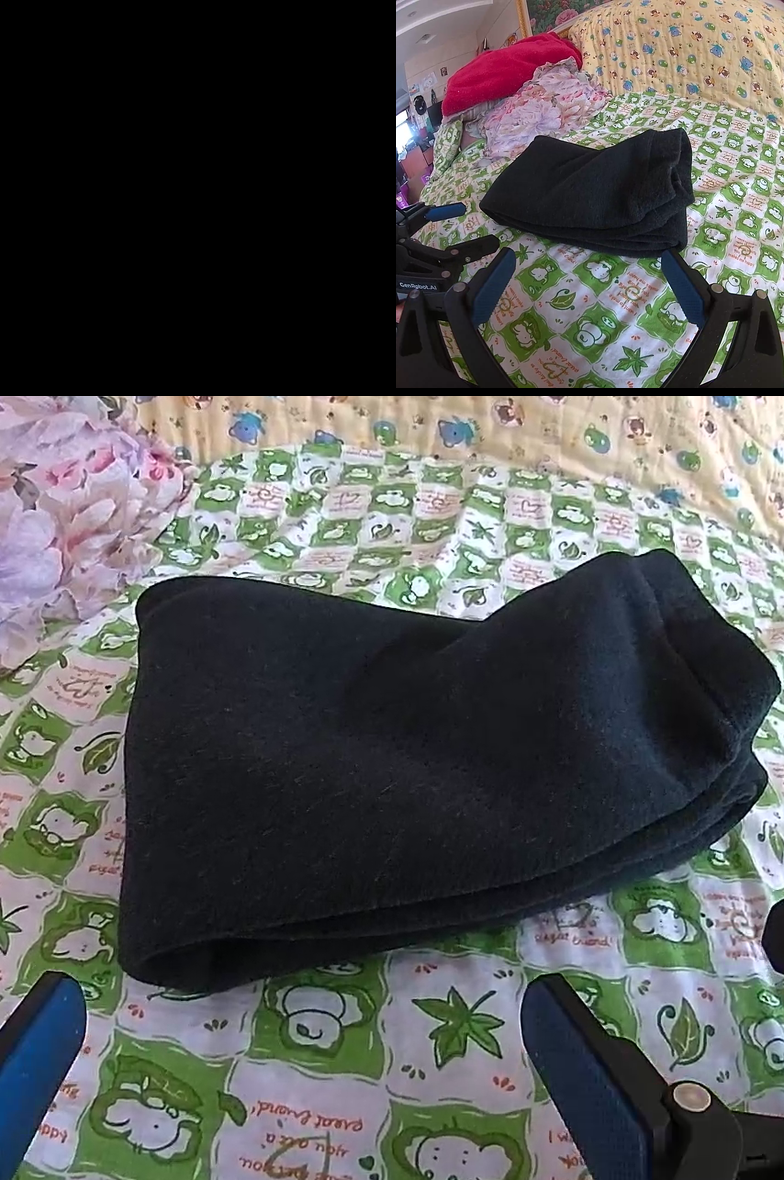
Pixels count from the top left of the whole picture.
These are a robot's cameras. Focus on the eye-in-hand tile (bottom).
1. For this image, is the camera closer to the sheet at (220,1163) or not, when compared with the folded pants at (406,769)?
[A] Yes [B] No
A
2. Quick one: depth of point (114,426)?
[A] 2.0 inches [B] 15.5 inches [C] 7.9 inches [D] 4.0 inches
B
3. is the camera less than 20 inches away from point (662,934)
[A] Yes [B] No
A
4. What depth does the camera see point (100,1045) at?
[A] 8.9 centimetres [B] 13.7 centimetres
B
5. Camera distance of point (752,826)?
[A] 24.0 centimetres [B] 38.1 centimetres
A
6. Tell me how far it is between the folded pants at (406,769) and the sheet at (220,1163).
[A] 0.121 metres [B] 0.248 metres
A
